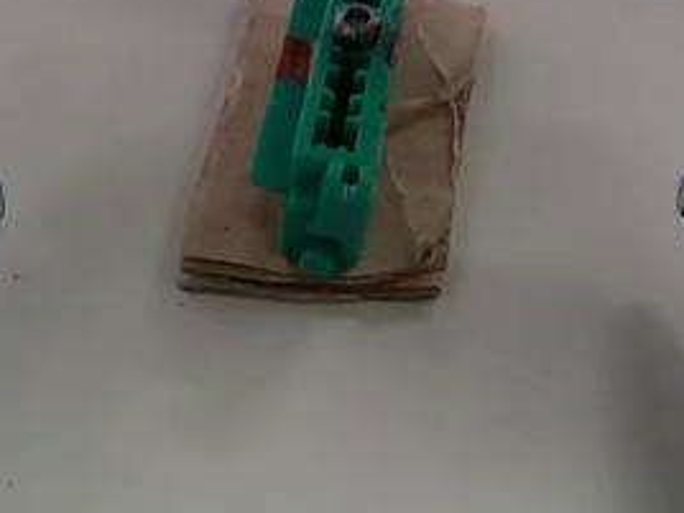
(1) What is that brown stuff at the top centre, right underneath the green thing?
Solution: Layered cardboard
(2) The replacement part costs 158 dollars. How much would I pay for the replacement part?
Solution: The replacement part costs 158 dollars.
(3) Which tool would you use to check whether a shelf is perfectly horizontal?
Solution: A spirit level
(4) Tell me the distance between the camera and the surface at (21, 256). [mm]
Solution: About 109 millimeters.
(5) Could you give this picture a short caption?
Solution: Green plastic part resting on cardboard
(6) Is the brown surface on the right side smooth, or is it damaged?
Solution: Creased and torn
